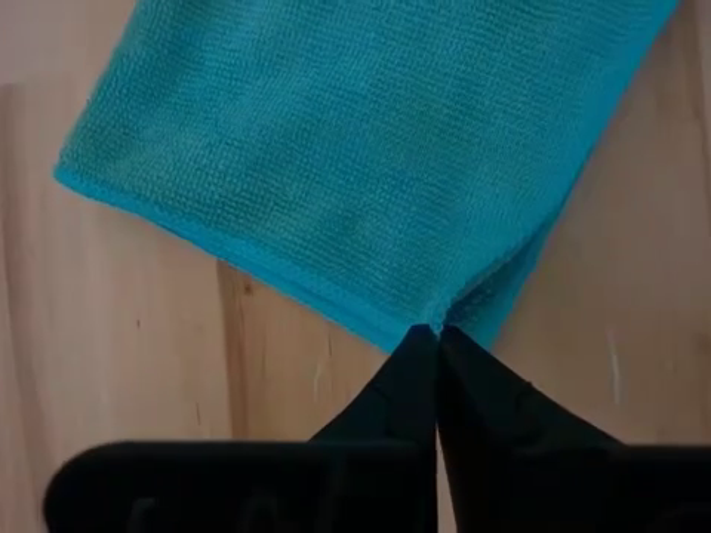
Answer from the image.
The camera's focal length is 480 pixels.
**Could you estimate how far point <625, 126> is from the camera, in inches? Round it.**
5 inches

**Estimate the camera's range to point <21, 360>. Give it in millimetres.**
165 millimetres

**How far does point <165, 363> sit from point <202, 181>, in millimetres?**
58 millimetres

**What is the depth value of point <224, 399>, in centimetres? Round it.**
15 centimetres

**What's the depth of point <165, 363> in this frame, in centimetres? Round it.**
15 centimetres

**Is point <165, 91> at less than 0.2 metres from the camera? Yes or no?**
Yes

